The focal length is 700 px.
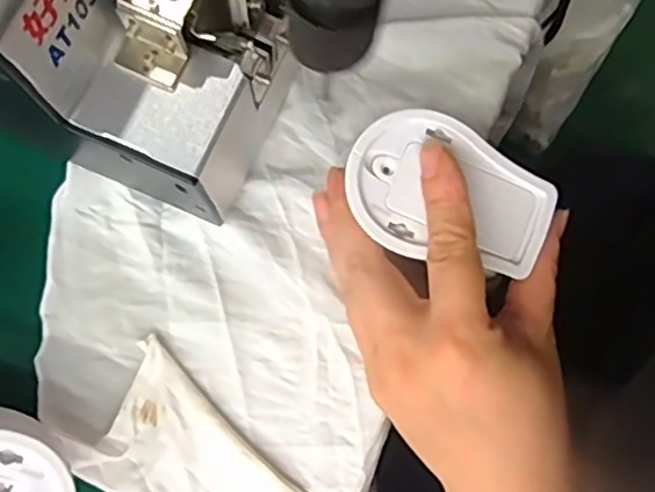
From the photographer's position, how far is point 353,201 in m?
0.291

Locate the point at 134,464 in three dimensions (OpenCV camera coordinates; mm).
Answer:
(-88, 100, 318)

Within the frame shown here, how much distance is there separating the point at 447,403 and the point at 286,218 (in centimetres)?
12.5

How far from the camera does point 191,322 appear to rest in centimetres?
33.3

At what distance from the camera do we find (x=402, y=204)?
29.5 cm

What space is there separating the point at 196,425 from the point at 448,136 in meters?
0.171

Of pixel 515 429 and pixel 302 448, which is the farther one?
pixel 302 448

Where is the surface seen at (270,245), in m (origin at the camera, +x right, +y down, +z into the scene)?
(-0.028, 0.000, 0.340)

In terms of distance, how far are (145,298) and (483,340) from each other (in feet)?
0.532

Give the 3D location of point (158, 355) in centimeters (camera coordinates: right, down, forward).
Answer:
(-7.8, 5.1, 32.3)

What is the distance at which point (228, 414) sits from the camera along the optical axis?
0.325 m

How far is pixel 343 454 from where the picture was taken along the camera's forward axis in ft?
1.063

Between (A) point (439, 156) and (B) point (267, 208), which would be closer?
(A) point (439, 156)

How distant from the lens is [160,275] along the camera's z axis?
336 millimetres

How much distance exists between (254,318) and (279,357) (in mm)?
22

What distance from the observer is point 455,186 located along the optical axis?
284mm

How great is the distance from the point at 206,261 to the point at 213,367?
0.051 meters

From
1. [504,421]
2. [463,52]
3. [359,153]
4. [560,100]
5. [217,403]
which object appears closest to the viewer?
[504,421]

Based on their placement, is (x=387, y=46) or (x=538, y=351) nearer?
(x=538, y=351)

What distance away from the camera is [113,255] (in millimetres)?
340

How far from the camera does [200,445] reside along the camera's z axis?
12.44 inches

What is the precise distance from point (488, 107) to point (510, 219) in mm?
83

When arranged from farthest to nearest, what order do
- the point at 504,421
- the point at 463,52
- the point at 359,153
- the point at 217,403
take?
the point at 463,52 > the point at 217,403 > the point at 359,153 > the point at 504,421
